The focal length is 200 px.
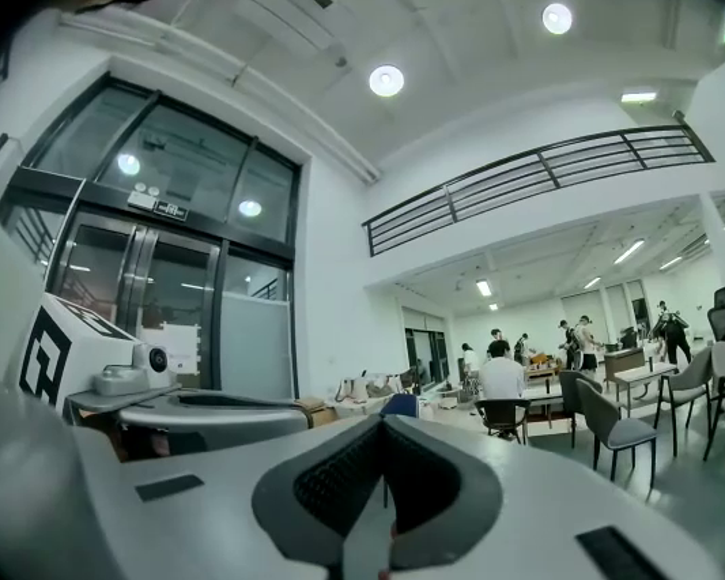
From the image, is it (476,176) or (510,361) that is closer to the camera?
(510,361)

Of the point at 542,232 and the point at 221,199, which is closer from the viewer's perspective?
the point at 542,232

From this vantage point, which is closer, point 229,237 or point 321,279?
point 229,237

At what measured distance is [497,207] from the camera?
2.42m

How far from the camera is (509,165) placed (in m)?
2.53

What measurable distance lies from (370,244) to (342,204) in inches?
35.62

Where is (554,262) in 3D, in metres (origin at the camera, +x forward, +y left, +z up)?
(3.291, -4.012, 0.692)

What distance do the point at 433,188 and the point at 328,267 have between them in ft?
7.34

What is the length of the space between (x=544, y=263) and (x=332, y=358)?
4574 millimetres

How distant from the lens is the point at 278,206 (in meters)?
3.09

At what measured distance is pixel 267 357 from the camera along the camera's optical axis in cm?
233.1

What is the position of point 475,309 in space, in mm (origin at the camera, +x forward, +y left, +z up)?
(6562, -3968, -648)

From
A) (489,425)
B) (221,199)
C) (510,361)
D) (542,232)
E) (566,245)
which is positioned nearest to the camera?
(489,425)

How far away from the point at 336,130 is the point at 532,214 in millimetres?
3608

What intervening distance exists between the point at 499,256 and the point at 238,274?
4043mm

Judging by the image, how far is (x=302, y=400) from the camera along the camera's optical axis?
1.98 metres

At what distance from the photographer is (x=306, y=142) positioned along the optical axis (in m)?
3.35

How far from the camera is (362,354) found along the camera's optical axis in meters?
3.13

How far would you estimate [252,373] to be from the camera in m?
2.13

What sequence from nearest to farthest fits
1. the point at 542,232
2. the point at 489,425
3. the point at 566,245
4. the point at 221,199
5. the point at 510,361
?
the point at 489,425
the point at 510,361
the point at 542,232
the point at 221,199
the point at 566,245

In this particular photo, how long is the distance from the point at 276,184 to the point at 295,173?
521 millimetres

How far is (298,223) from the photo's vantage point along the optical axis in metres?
3.08

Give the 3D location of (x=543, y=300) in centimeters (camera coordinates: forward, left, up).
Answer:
(531.0, -594.1, -21.4)
